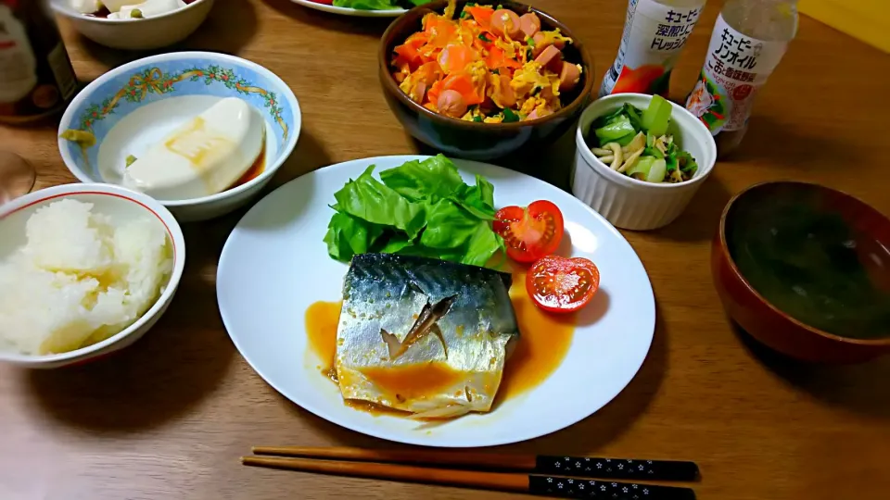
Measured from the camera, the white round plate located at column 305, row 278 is 47.5 centimeters away.
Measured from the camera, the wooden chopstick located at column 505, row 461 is 41.0 centimeters away.
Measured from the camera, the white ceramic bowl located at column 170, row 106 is 53.3 centimeters away.
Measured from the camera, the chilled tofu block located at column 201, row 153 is 48.5 centimeters away.
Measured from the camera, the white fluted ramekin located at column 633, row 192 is 49.4 centimeters away.
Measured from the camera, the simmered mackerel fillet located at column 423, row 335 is 43.5 centimeters away.
